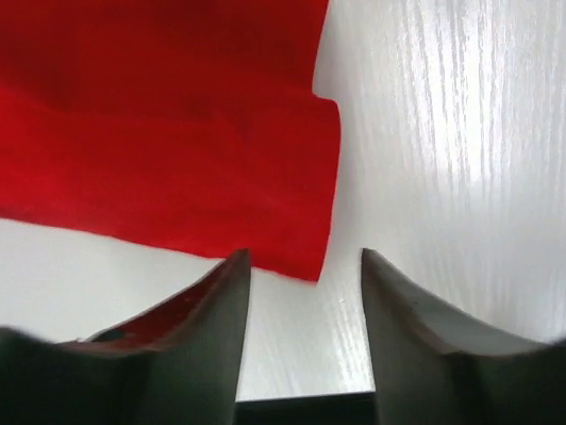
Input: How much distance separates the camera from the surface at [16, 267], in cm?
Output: 25.2 cm
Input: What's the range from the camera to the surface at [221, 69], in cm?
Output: 17.4 cm
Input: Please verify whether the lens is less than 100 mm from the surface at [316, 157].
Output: no
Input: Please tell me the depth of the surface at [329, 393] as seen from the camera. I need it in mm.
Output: 270 mm
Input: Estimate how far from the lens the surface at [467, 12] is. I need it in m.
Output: 0.156 m
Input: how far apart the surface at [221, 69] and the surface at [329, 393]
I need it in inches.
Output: 8.2 in
